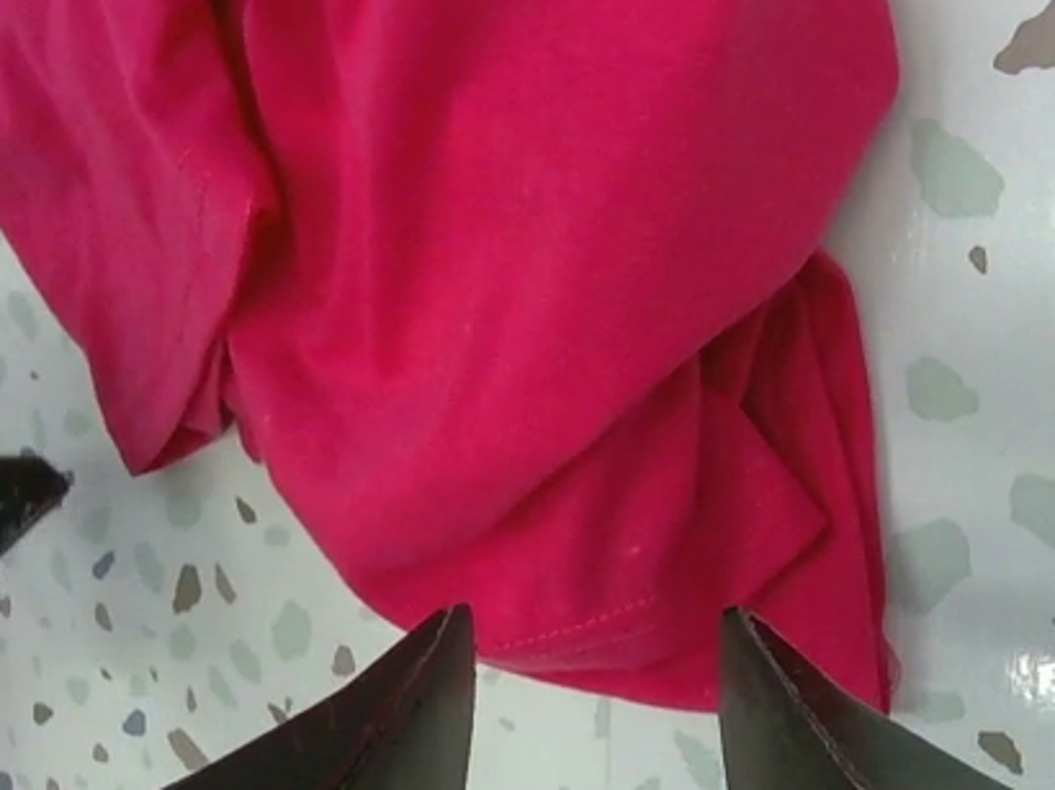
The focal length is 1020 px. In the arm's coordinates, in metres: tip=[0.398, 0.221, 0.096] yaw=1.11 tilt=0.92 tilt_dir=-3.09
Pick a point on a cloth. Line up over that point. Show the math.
Cloth: at (436, 181)
Spot straight below the gripper: (772, 569)
Error right in the picture ≈ -0.052 m
Error up in the picture ≈ 0.075 m
Picture right, in the arm's axes = (cos(yaw), sin(yaw)) = (cos(1.11), sin(1.11)) = (0.445, 0.896)
Picture up, in the arm's axes = (-sin(yaw), cos(yaw)) = (-0.896, 0.445)
Move = error right * picture right + error up * picture up = -0.052 * (0.445, 0.896) + 0.075 * (-0.896, 0.445) = (-0.090, -0.013) m
New position = tip + move = (0.398, 0.221) + (-0.090, -0.013) = (0.308, 0.208) m
Length of the move = sqrt((-0.090)^2 + (-0.013)^2) = 0.091 m
Lined up to begin with (within 0.02 m)? 0.091 >= 0.02, so no
